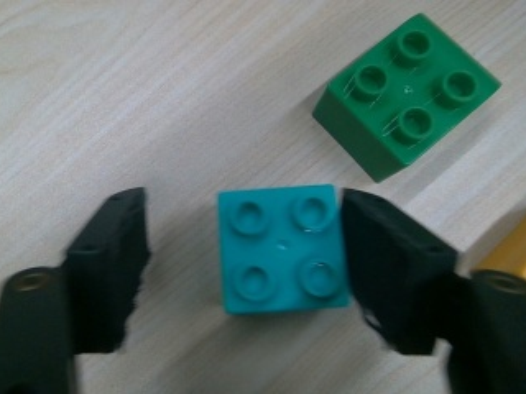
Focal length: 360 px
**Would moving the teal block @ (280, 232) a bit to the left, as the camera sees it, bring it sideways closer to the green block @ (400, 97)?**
no

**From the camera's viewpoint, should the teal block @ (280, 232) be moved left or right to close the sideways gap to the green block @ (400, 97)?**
right

